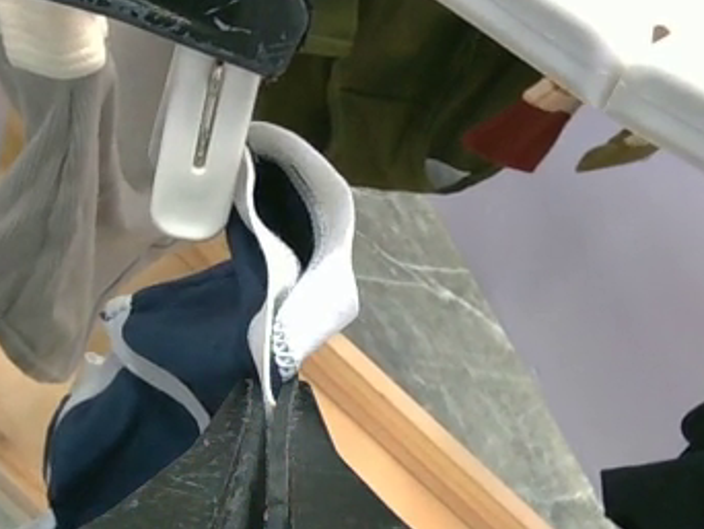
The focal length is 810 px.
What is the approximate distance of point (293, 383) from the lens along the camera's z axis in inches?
5.38

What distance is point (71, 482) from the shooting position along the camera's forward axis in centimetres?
16.0

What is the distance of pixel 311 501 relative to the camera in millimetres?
87

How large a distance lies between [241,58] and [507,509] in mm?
507

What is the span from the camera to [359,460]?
23.42 inches

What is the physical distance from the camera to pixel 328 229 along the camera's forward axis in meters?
0.15

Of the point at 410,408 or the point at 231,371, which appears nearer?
the point at 231,371

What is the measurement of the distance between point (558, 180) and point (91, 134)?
1.747 ft

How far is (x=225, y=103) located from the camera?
0.462 ft

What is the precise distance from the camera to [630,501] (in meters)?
0.35

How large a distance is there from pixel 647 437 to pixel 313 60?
41.3cm

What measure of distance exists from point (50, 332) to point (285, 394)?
0.17 m

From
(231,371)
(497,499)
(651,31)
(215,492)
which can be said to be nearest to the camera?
(215,492)

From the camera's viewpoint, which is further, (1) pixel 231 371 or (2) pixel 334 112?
(2) pixel 334 112

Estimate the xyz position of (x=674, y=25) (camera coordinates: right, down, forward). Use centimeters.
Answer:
(4.5, -3.4, 11.8)

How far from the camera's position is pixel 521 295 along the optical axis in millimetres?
744

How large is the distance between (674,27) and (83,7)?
87 mm

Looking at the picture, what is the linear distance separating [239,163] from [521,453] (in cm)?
59.0

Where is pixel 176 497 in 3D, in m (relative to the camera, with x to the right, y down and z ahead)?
(-0.020, 0.026, 0.088)

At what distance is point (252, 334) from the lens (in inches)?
5.36

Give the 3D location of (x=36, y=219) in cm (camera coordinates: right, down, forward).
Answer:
(-9.8, -1.4, 24.7)

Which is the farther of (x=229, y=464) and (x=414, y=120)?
(x=414, y=120)

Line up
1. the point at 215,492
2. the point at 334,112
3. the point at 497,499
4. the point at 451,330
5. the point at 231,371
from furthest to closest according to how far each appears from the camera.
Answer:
the point at 451,330 > the point at 497,499 > the point at 334,112 > the point at 231,371 > the point at 215,492
